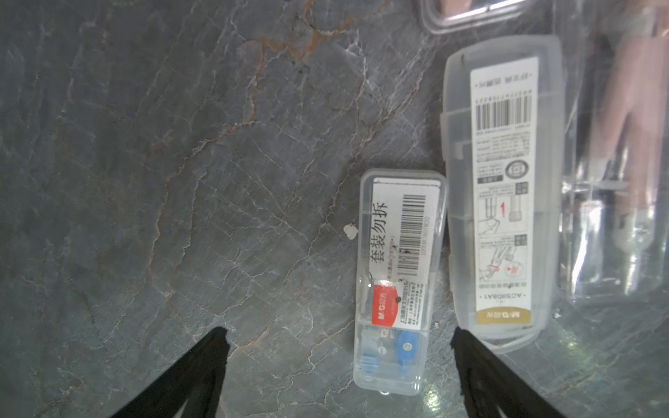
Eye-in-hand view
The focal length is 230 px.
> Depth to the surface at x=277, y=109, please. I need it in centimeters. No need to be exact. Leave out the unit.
12
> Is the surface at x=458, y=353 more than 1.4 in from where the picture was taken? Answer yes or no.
Yes
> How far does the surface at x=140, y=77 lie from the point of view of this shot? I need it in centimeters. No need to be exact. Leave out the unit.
13
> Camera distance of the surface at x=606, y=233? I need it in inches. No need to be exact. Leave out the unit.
5
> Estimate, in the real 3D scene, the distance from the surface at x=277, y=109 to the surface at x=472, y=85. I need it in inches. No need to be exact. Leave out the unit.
4
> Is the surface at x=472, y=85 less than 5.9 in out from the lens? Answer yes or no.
Yes
